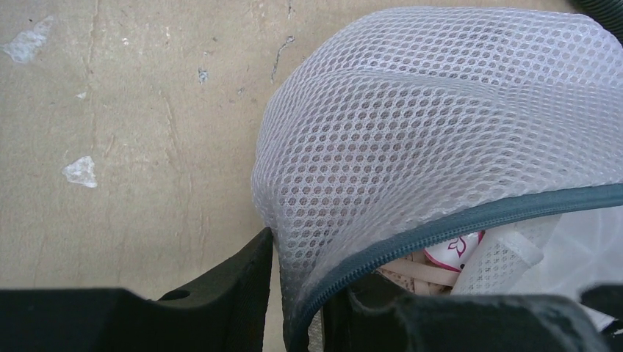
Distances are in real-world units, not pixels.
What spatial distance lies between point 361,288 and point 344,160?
0.152 ft

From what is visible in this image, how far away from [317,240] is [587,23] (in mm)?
143

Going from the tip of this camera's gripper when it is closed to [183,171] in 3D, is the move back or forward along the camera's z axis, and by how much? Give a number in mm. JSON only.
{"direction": "forward", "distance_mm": 34}

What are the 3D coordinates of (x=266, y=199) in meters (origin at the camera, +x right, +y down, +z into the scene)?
(-0.019, 0.008, 0.122)

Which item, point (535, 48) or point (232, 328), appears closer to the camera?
point (232, 328)

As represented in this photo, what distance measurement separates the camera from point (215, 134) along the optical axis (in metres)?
0.185

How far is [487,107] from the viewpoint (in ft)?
0.338

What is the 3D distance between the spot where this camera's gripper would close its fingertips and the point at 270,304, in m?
0.079

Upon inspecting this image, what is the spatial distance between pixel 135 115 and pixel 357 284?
15.9cm

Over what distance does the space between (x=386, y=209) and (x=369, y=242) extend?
0.013m

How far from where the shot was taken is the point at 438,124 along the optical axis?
105 mm

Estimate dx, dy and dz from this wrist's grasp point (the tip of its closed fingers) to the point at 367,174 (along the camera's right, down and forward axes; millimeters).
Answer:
(25, -27, -43)

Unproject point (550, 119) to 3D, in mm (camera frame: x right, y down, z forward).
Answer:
(76, -19, 101)

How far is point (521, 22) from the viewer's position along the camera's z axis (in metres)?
0.133

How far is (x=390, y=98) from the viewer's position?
0.370 feet

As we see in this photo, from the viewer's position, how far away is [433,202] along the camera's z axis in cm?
8.5

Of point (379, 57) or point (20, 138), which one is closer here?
point (379, 57)

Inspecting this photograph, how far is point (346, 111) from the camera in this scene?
11.6 centimetres

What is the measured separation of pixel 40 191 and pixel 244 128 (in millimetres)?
114

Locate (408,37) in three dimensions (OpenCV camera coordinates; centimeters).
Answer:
(4.0, -6.1, 13.5)

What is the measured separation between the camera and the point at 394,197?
0.095 m

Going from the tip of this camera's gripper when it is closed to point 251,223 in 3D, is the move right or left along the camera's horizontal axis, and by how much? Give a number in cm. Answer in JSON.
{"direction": "left", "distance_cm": 3.2}

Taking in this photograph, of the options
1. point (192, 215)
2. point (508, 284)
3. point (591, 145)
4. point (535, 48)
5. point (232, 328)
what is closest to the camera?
point (232, 328)

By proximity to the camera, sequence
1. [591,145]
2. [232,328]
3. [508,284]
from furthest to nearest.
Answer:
1. [508,284]
2. [591,145]
3. [232,328]

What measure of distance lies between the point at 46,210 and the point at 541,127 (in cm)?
23.1

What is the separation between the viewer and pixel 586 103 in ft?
0.372

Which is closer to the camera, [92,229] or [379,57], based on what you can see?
[379,57]
